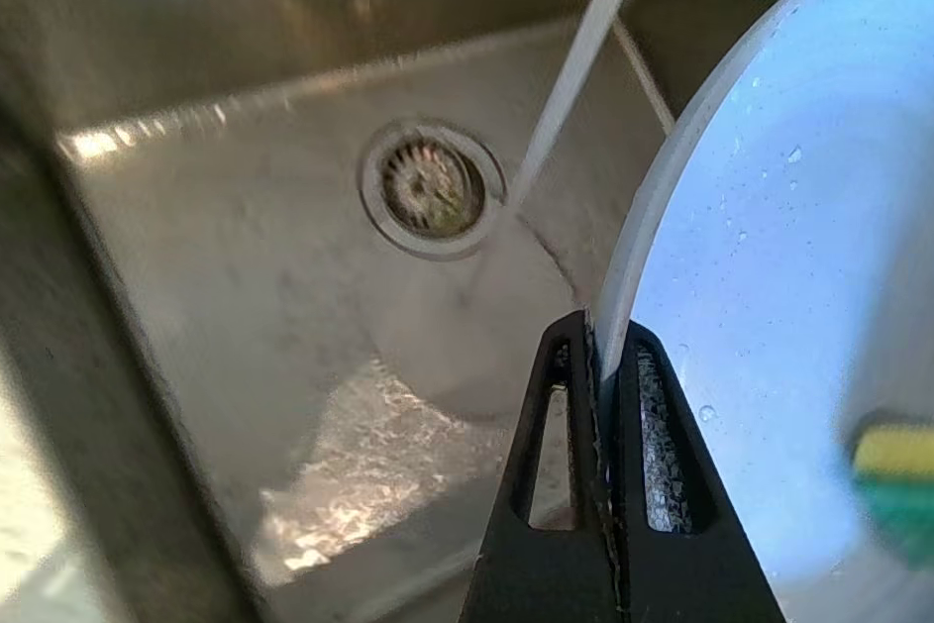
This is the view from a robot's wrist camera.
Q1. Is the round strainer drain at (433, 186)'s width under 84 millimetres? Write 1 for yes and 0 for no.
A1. 0

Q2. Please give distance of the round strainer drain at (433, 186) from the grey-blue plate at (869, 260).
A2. 396 millimetres

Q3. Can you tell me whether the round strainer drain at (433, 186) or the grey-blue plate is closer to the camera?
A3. the grey-blue plate

